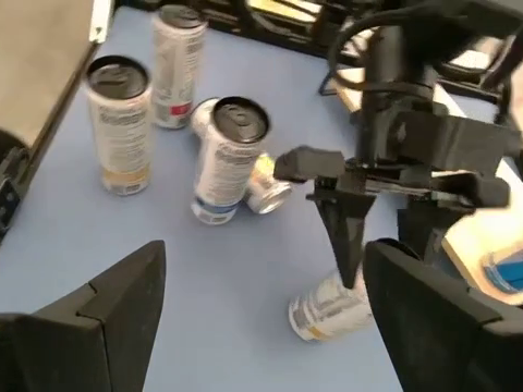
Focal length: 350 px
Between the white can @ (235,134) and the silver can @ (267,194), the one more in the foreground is the white can.
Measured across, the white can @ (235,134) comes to 0.050m.
